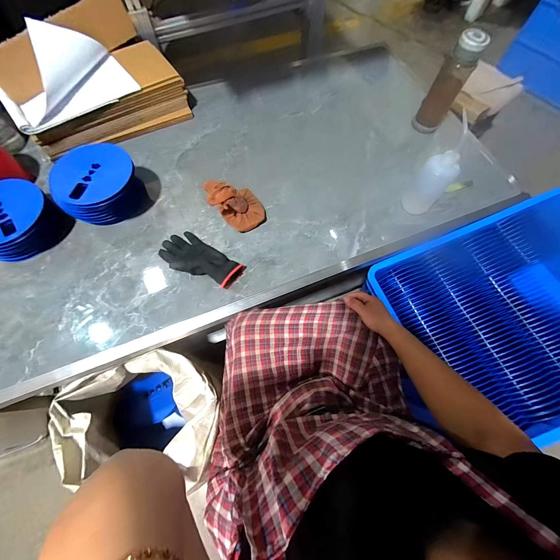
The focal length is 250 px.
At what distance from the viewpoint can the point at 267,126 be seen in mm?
761

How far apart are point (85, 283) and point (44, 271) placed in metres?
0.11

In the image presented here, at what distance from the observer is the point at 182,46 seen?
1.39 m

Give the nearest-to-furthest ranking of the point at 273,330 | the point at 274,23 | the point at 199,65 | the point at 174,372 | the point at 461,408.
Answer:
the point at 461,408
the point at 273,330
the point at 174,372
the point at 274,23
the point at 199,65

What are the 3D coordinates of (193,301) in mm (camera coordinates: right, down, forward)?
(-194, 48, 572)

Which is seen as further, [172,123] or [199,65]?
[199,65]

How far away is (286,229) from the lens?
65.4 cm

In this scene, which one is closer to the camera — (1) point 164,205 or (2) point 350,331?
(2) point 350,331

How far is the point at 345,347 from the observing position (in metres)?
0.55

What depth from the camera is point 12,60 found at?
0.61 meters

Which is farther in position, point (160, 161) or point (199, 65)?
point (199, 65)

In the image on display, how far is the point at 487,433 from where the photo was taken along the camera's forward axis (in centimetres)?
36.1

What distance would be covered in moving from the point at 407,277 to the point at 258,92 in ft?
2.52

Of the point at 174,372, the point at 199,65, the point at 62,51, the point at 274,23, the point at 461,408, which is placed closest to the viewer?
the point at 461,408

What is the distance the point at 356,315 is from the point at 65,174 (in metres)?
0.71

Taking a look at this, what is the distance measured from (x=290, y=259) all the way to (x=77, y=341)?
0.49m

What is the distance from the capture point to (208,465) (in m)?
0.50

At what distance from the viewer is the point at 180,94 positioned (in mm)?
762

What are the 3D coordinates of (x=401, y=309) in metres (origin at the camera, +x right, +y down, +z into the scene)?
(0.360, 0.087, 0.757)

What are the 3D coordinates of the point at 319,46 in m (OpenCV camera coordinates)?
(0.167, -0.980, 1.070)

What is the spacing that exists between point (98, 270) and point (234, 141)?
51.4 centimetres

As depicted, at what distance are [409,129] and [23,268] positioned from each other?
3.725ft

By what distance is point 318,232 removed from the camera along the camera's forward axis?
2.146 ft
